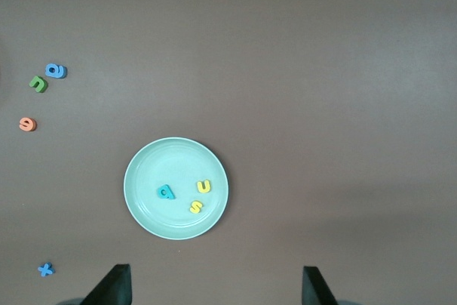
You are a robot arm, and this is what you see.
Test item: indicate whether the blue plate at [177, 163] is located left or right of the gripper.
Left
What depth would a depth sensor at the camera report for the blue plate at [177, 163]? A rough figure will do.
Roughly 22 inches
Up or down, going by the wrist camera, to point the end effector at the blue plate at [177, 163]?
Up
